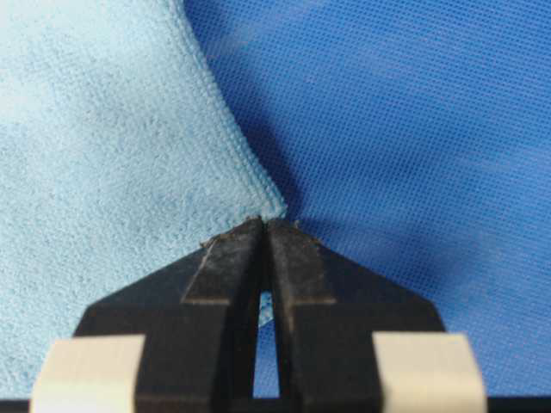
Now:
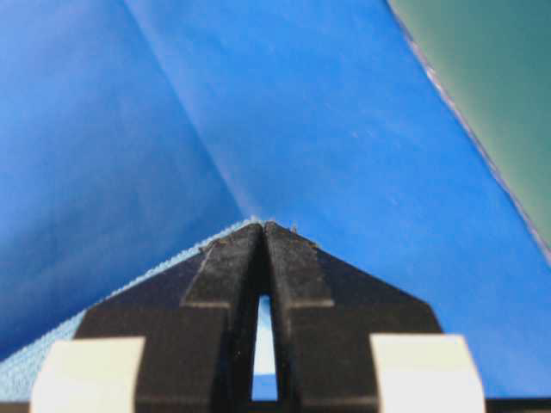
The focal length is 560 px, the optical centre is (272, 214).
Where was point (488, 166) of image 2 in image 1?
out of view
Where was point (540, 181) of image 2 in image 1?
out of view
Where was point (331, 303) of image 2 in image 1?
on the gripper
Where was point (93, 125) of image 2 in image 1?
out of view
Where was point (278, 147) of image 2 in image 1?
out of view
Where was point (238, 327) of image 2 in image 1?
on the gripper
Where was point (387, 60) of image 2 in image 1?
out of view
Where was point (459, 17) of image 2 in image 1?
out of view
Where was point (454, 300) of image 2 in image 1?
out of view
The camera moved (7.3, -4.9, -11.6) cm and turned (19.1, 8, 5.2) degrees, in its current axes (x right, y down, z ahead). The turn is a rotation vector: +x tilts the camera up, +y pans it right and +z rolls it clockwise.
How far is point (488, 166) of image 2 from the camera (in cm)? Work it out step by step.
Same point in image 1: out of view, so can't triangulate
Depth: about 33.2 cm
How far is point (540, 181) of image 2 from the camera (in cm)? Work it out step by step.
Same point in image 1: out of view, so can't triangulate
Depth: about 33.4 cm
